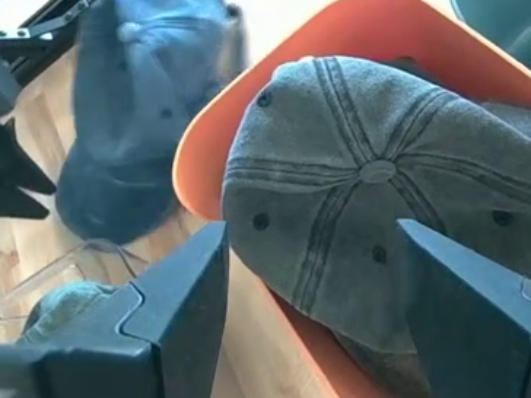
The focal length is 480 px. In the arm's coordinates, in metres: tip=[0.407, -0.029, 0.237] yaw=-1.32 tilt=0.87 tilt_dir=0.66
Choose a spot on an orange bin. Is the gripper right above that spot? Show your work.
Orange bin: pixel (496, 51)
Spot straight below the gripper: (452, 333)
Offset right in the picture ≈ 0.054 m
Offset up in the picture ≈ 0.121 m
Picture right, in the arm's axes = (cos(yaw), sin(yaw)) = (cos(-1.32), sin(-1.32)) = (0.248, -0.969)
Picture up, in the arm's axes = (-sin(yaw), cos(yaw)) = (0.969, 0.248)
Move = offset right · picture right + offset up · picture up = 0.054 · (0.248, -0.969) + 0.121 · (0.969, 0.248) = (0.131, -0.022) m
New position = tip + move = (0.407, -0.029) + (0.131, -0.022) = (0.538, -0.051) m
Distance to move = √(0.131² + (-0.022)²) = 0.133 m
Lined up (within 0.02 m)? 0.133 ≥ 0.02, so no
